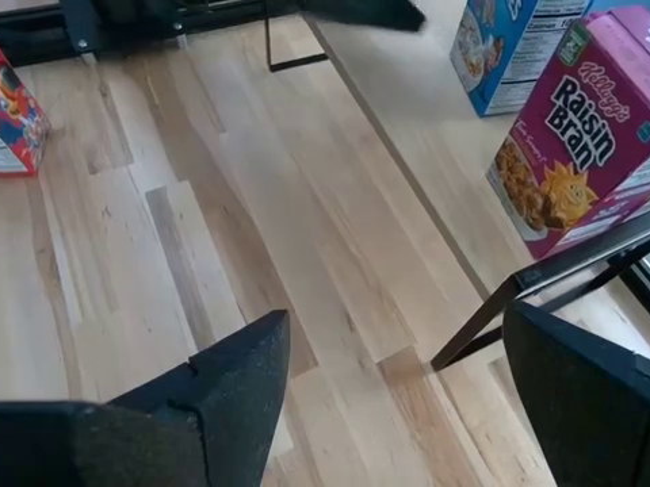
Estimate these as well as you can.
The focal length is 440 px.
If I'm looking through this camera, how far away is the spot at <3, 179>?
17.7 in
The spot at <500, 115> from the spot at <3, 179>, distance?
18.4 in
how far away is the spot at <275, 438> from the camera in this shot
13.6 in
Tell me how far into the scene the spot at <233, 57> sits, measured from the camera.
21.9 in
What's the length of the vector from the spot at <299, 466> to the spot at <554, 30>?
13.9 in
